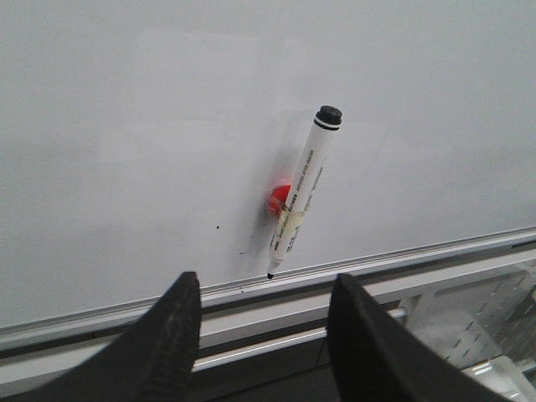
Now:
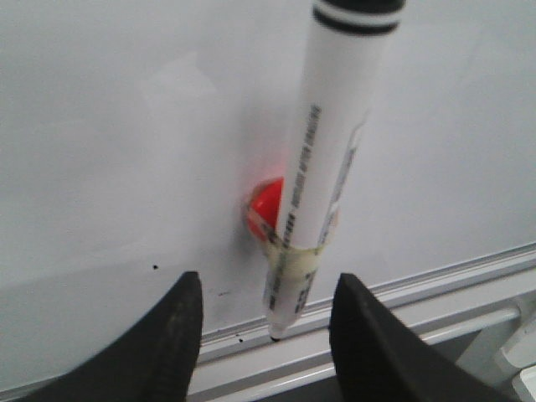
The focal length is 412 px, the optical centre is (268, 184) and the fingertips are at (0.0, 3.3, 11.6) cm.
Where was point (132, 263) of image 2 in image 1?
[209, 222]
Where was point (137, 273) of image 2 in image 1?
[208, 230]
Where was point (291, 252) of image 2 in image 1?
[291, 214]
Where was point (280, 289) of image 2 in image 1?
[282, 235]
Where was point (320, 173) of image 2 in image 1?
[310, 176]
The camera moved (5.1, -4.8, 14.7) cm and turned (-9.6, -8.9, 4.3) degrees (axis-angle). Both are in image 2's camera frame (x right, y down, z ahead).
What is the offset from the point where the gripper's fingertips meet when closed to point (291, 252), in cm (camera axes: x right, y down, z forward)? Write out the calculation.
Match in image 1: (291, 214)
Lens distortion: small
With the camera's turn undone = (291, 214) rotated by (9.6, 8.9, -4.3) degrees = (356, 140)
Parallax in y = 140 − 252 = -112 px
Pixels from centre = 140 − 184 = -44 px
Depth = (focal length × move down − pixels from centre × move ahead) ÷ parallax = (412 × (-4.8) − (-44) × 14.7) ÷ (-112) = (-1977.6 − (-646.8)) ÷ (-112) = -1330.8 ÷ (-112) = 11.9 cm
Right of the camera = (x − centre x) × depth ÷ focal length = (291 − 268) × 11.9 ÷ 412 = 0.7 cm
Down from the camera = (y − centre y) × depth ÷ focal length = (252 − 184) × 11.9 ÷ 412 = 2.0 cm
From the fingertips = (right, down, depth) − fingertips = (0.7, 2.0, 11.9) − (0.0, 3.3, 11.6) = (0.7, -1.3, 0.3) cm
Is that point where the fingertips would close? maybe
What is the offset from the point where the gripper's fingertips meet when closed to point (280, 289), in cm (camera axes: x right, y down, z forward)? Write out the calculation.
Match in image 1: (282, 235)
Lens distortion: small
With the camera's turn undone = (282, 235) rotated by (9.6, 8.9, -4.3) degrees = (348, 162)
Parallax in y = 162 − 289 = -127 px
Pixels from centre = 162 − 184 = -22 px
Depth = (focal length × move down − pixels from centre × move ahead) ÷ parallax = (412 × (-4.8) − (-22) × 14.7) ÷ (-127) = (-1977.6 − (-323.4)) ÷ (-127) = -1654.2 ÷ (-127) = 13.0 cm
Right of the camera = (x − centre x) × depth ÷ focal length = (280 − 268) × 13.0 ÷ 412 = 0.4 cm
Down from the camera = (y − centre y) × depth ÷ focal length = (289 − 184) × 13.0 ÷ 412 = 3.3 cm
From the fingertips = (right, down, depth) − fingertips = (0.4, 3.3, 13.0) − (0.0, 3.3, 11.6) = (0.4, 0.0, 1.4) cm
Is that point where the fingertips would close? maybe
